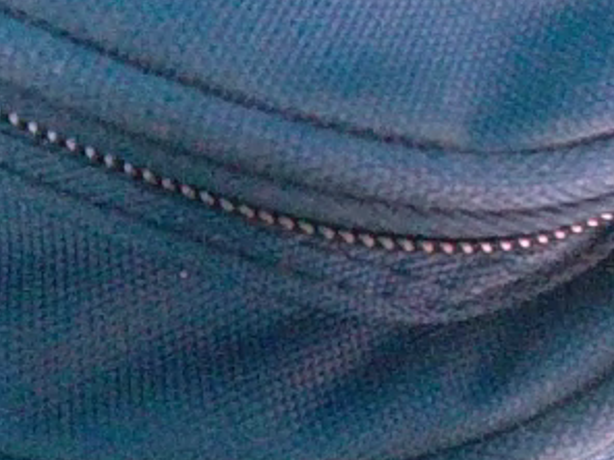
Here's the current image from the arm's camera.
Query: I want to know how far the spot at (517, 388) is from the camera. Reply in plain English.
Result: Relative to the camera, the spot at (517, 388) sits at a depth of 7.5 centimeters.
Query: I'd like the distance from the camera to the spot at (86, 318). Reply in plain English.
Result: Seen from the camera, the spot at (86, 318) lies at a depth of 7.6 centimeters.
Query: What depth does the camera see the spot at (243, 413) at? Reply in plain English.
Result: The estimated depth of the spot at (243, 413) from the camera is 7.6 centimeters.
